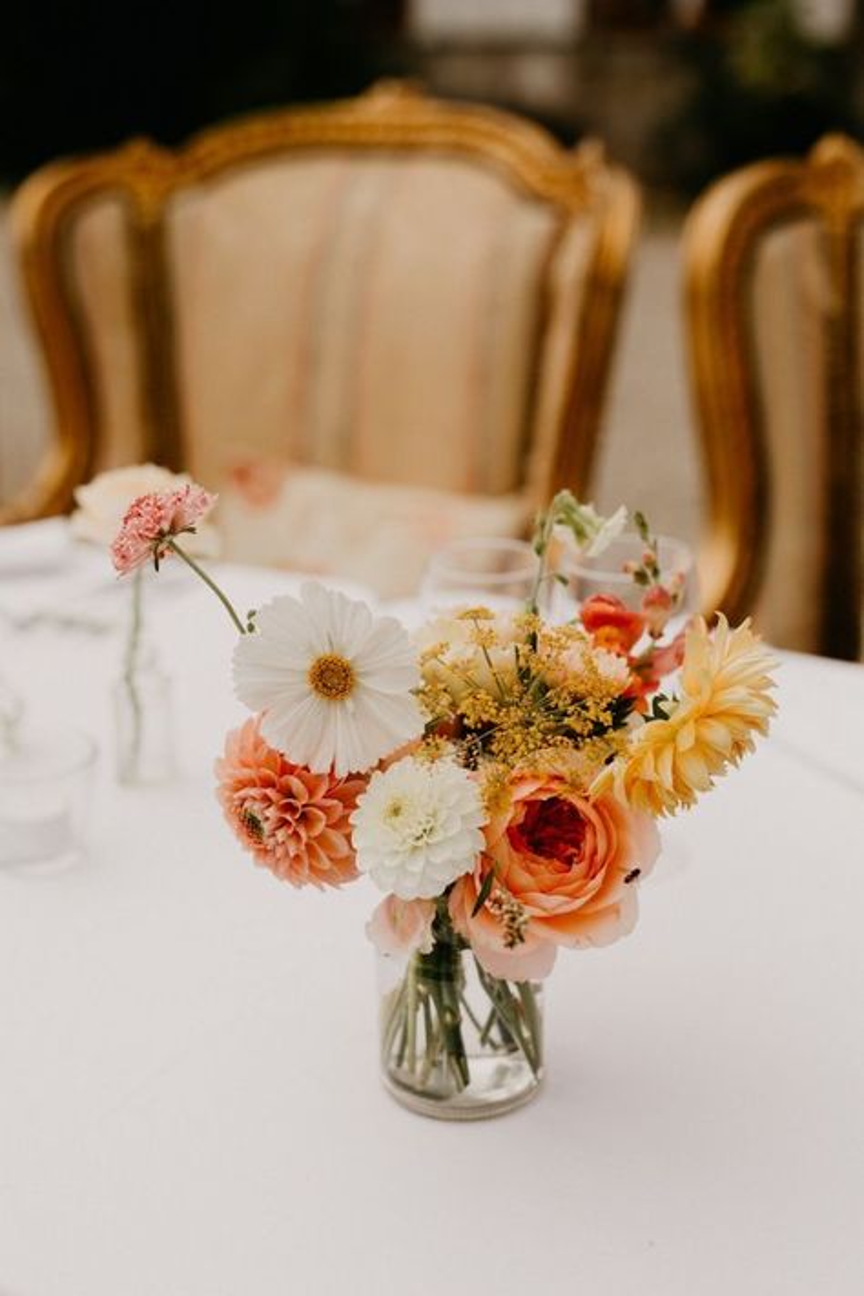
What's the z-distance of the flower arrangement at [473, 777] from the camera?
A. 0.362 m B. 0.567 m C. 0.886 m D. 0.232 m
C.
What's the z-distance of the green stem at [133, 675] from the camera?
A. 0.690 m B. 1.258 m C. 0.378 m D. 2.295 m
B.
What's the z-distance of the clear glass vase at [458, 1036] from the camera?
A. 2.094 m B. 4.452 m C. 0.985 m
C.
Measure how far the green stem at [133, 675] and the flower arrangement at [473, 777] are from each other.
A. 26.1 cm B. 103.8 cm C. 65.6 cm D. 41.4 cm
D.
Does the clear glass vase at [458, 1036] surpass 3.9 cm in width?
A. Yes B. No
A.
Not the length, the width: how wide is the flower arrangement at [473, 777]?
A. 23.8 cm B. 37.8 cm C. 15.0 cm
A.
